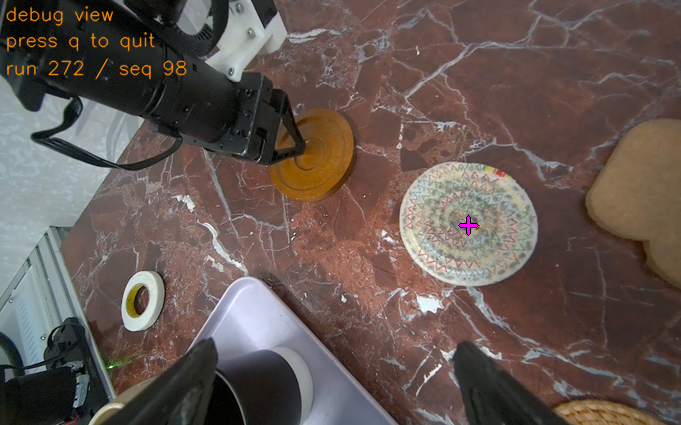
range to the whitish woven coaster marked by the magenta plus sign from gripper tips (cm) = 17
